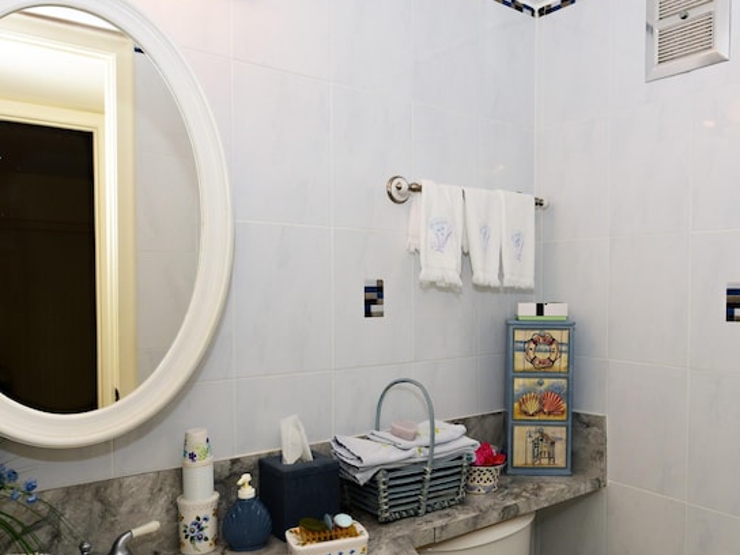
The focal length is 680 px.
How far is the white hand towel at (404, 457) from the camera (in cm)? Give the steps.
Edge pixels: (331, 445), (477, 447)
Physical size ≈ 32.9 cm
Apparent size = √((477 − 331)² + (447 − 445)²) = 146 px
Depth = focal length × physical size / apparent size = 680 × 32.9 / 146 = 153.2 cm
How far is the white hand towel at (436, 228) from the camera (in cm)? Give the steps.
Edge pixels: (441, 184), (437, 287)
Physical size ≈ 27.5 cm
Apparent size = √((441 − 437)² + (287 − 184)²) = 103 px
Depth = focal length × physical size / apparent size = 680 × 27.5 / 103 = 181.6 cm
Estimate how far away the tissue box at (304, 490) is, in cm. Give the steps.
Edge pixels: (279, 455), (280, 539)
Physical size ≈ 17.7 cm
Apparent size = √((280 − 279)² + (539 − 455)²) = 84 px
Depth = focal length × physical size / apparent size = 680 × 17.7 / 84 = 143.3 cm
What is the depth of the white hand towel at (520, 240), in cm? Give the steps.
Edge pixels: (518, 192), (519, 289)
Physical size ≈ 28.0 cm
Apparent size = √((519 − 518)² + (289 − 192)²) = 97 px
Depth = focal length × physical size / apparent size = 680 × 28.0 / 97 = 196.3 cm
